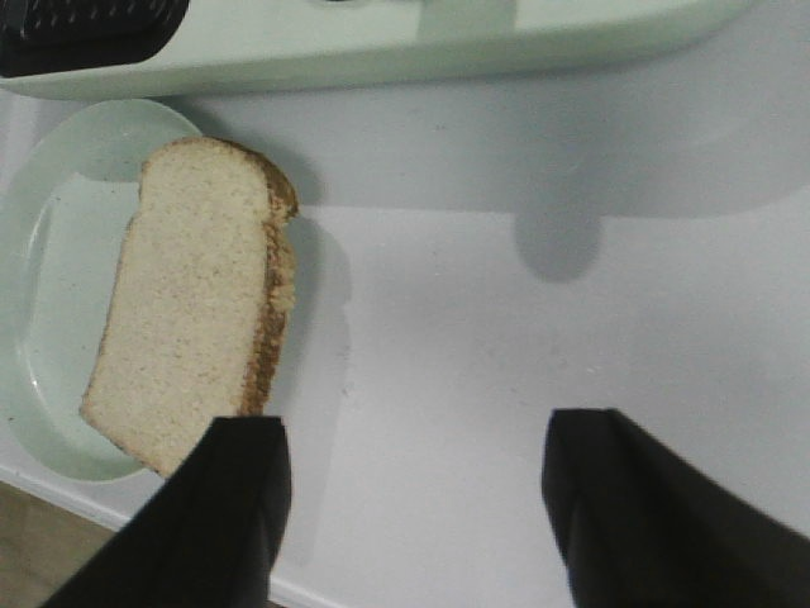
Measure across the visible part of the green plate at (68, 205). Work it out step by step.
True size ≈ 18.2 cm
Edges: (47, 467), (111, 101)
Size in pixels = √((111 - 47)² + (467 - 101)²) = 372 px
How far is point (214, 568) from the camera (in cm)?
8.3
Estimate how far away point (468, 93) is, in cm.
25.3
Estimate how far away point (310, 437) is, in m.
0.264
